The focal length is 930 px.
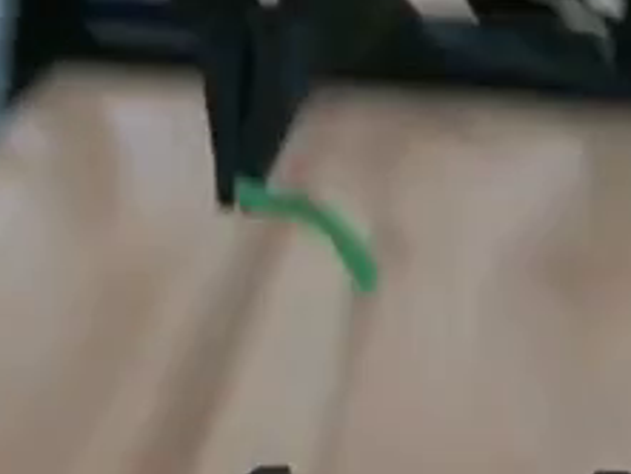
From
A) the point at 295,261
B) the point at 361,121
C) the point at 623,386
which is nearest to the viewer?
the point at 623,386

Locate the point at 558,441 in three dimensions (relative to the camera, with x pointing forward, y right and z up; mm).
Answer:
(336, 91, -76)

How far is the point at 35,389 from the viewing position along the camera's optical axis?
369 millimetres

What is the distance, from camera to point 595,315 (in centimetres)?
39.2

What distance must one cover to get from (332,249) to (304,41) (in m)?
0.164

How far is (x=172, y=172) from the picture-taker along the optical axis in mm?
496

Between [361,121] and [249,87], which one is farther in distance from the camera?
[361,121]

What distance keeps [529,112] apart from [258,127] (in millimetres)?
284

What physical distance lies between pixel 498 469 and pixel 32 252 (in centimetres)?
24.2

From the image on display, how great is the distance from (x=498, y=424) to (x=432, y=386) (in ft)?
0.102

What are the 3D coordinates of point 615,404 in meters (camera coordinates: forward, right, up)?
(0.351, 0.117, -0.065)

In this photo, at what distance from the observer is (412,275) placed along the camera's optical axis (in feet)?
1.379

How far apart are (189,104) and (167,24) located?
66mm

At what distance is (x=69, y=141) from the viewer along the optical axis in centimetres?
52.4

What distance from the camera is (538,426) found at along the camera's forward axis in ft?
1.125

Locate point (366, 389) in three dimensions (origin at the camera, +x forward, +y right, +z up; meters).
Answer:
(0.362, 0.021, -0.061)

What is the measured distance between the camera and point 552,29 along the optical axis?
22.04 inches

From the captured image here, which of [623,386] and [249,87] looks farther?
[623,386]

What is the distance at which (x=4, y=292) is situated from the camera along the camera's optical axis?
16.48 inches

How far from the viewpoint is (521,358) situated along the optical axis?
1.227 ft

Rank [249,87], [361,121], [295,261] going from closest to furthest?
[249,87]
[295,261]
[361,121]

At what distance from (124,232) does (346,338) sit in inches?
5.19
